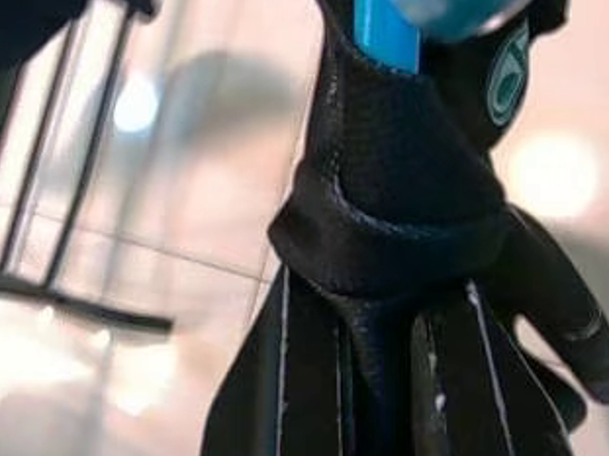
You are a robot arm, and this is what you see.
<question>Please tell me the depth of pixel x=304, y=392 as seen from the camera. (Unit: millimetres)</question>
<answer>Approximately 76 millimetres.</answer>
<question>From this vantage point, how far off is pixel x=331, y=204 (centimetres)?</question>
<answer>Approximately 8.2 centimetres.</answer>
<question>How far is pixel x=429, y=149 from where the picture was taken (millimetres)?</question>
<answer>Approximately 81 millimetres.</answer>
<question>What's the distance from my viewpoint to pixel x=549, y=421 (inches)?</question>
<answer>Approximately 2.9 inches.</answer>
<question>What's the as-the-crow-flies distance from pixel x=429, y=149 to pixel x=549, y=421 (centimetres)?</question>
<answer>Approximately 2.8 centimetres.</answer>
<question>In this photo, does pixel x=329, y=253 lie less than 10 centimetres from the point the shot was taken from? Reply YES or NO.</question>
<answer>YES.</answer>
